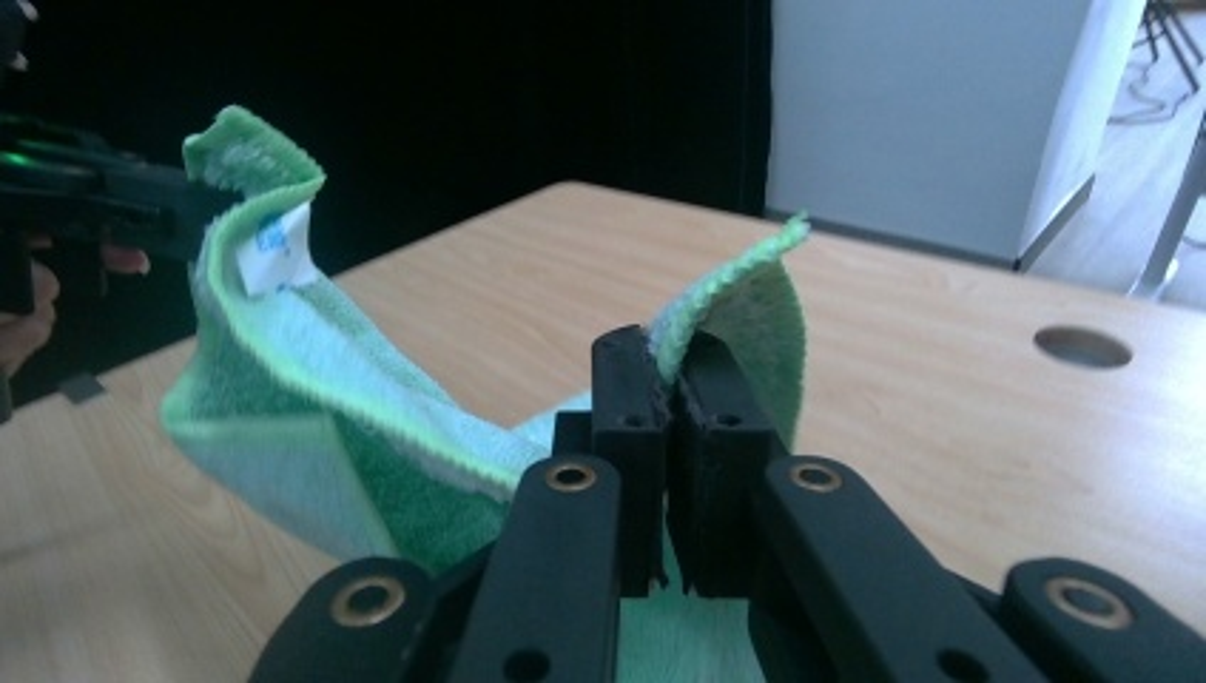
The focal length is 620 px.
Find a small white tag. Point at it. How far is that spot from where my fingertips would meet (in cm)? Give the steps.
Where the fingertips would meet: pixel (650, 377), depth: about 11.2 cm
Small white tag: pixel (277, 266), depth: about 15.8 cm
Forward = object depth - fingertip depth = 15.8 - 11.2 = 4.6 cm
Right of the fingertips: about -9.2 cm
Down from the fingertips: about -2.6 cm
Total distance = sqrt(forward^2 + right^2 + down^2) = sqrt(4.6^2 + (-9.2)^2 + (-2.6)^2) = 10.6 cm
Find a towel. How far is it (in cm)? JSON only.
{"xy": [302, 411], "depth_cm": 12.3}
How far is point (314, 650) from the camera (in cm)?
5.0
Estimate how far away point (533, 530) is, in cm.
6.2
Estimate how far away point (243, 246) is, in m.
0.149
